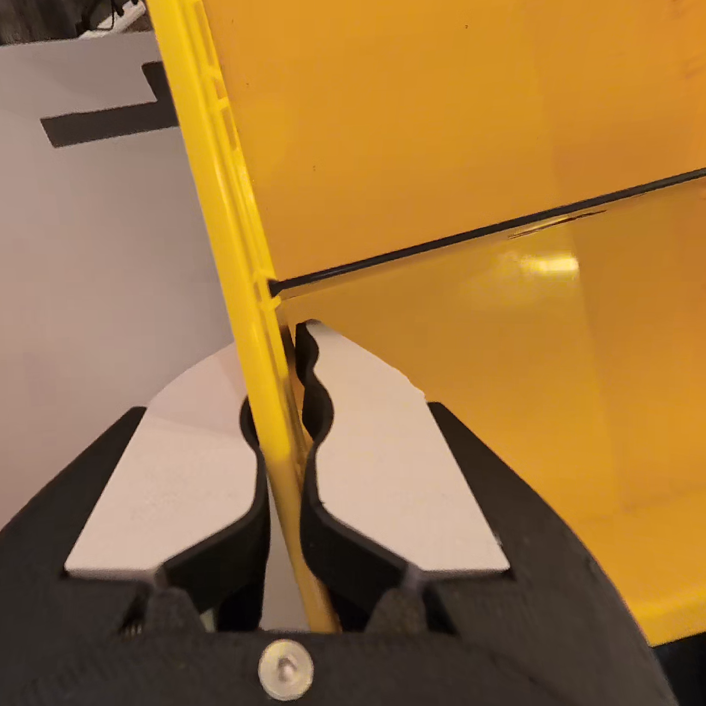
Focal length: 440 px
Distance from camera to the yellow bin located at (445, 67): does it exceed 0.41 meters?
No
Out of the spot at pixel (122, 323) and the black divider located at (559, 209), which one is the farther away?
The spot at pixel (122, 323)
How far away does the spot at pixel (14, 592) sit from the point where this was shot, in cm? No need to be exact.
5 centimeters
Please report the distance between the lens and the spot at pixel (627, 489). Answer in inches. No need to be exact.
8 inches
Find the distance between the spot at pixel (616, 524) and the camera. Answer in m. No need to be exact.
0.20 meters
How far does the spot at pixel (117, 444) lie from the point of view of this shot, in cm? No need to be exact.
8 centimeters
